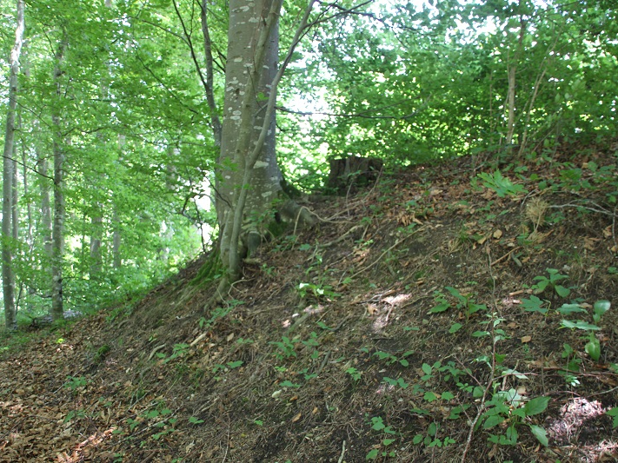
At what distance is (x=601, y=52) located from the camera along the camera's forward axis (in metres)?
5.23

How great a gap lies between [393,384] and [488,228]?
6.07ft

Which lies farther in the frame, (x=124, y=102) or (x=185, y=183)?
(x=124, y=102)

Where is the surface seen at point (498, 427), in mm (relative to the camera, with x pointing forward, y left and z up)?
(2417, -1020, -1057)

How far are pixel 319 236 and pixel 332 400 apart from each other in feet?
8.34

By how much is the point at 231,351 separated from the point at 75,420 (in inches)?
60.2

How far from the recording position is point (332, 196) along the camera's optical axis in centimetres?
637

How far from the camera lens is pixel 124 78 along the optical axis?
22.0 feet

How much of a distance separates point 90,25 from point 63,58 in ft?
11.0

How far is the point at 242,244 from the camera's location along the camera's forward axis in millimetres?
5735

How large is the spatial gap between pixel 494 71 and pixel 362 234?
8.76 ft

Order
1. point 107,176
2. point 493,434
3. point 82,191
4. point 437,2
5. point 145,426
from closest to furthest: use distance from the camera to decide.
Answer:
point 493,434 < point 145,426 < point 437,2 < point 82,191 < point 107,176

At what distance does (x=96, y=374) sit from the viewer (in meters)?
5.14

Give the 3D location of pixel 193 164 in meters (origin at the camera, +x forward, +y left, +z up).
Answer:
(4.51, 1.16, 0.67)

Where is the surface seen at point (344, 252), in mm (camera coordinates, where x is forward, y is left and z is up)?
(4912, -389, -228)

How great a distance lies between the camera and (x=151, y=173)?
4723mm

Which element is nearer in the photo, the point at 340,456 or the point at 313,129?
the point at 340,456

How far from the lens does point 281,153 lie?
8.00 meters

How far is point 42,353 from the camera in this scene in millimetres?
6789

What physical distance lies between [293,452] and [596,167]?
11.2 ft

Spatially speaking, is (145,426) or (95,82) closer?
(145,426)

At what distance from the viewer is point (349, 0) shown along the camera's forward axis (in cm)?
772

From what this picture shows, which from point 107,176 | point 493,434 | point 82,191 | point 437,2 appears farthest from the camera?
point 107,176
